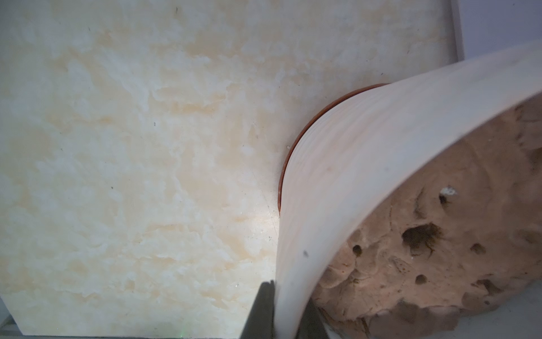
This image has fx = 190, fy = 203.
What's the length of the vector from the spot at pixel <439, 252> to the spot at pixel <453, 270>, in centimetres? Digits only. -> 1.6
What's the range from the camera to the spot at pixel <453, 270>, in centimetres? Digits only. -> 11.6
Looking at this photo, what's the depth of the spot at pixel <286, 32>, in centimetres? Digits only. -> 17.6
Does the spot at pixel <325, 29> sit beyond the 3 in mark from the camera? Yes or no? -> yes
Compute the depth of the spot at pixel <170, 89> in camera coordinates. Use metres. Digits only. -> 0.191
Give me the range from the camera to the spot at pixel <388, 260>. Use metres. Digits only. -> 0.115
